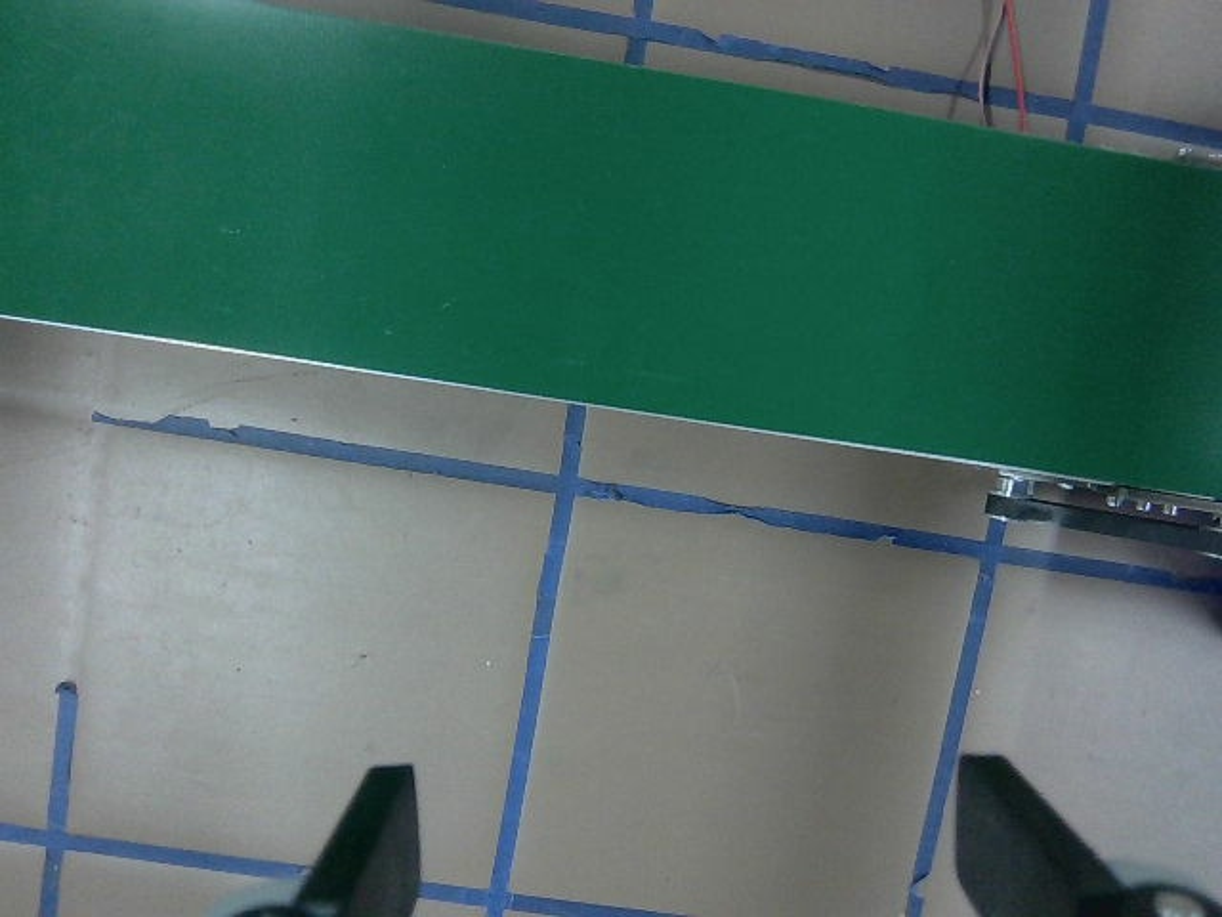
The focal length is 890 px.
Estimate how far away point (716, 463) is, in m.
0.48
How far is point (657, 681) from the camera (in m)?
0.50
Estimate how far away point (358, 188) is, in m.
0.39
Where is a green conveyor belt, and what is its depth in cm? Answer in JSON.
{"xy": [235, 172], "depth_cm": 38.8}
